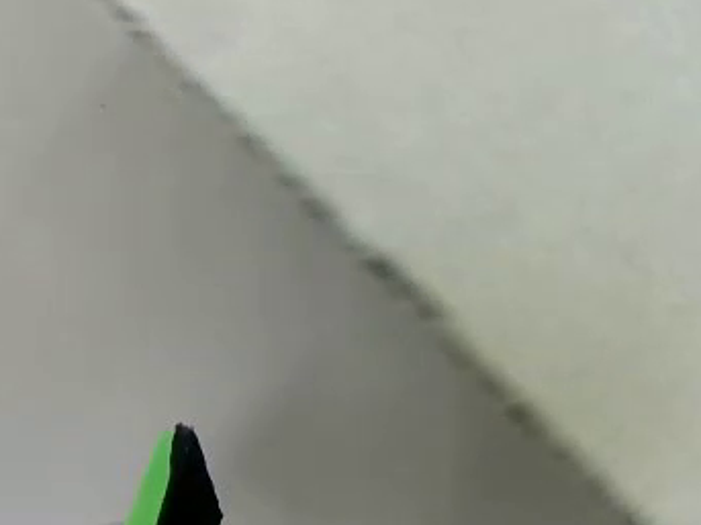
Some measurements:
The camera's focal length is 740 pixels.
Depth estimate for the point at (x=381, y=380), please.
248 mm
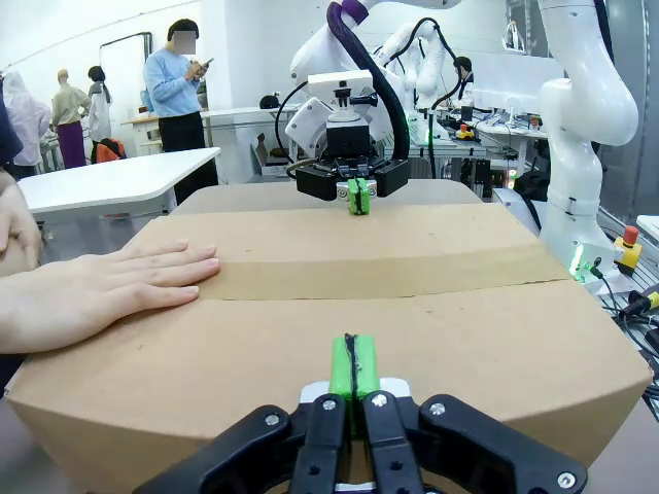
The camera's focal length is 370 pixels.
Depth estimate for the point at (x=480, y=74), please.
1996 mm
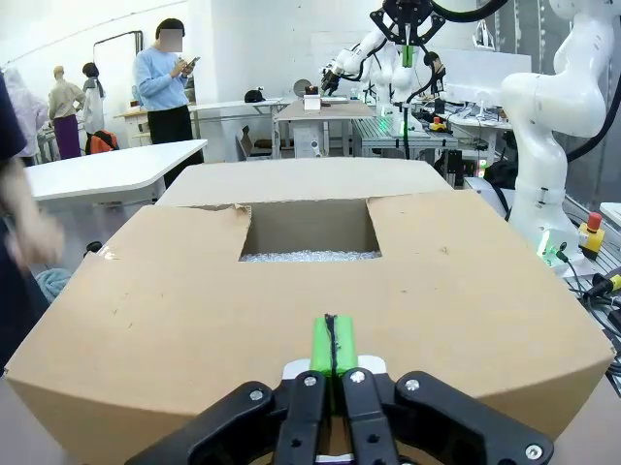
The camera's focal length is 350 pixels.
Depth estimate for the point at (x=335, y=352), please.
130 mm
